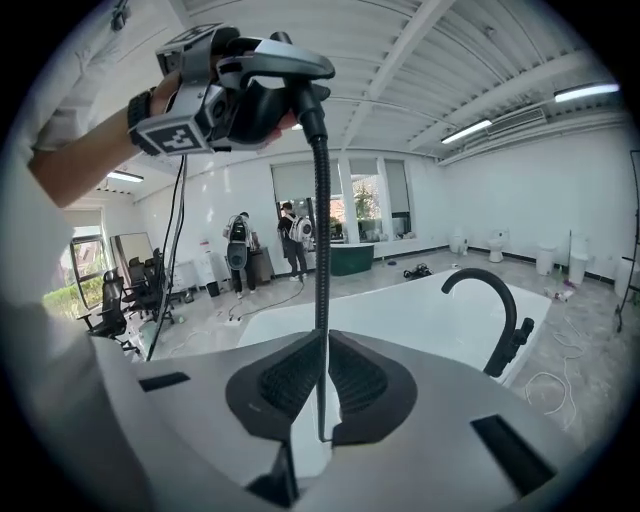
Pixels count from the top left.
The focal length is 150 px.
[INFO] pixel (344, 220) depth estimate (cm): 351.8
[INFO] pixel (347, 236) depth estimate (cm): 356.2
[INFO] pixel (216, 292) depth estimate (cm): 266.5
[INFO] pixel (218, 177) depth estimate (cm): 273.6
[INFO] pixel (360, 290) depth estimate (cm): 223.0
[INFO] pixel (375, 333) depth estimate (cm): 83.3
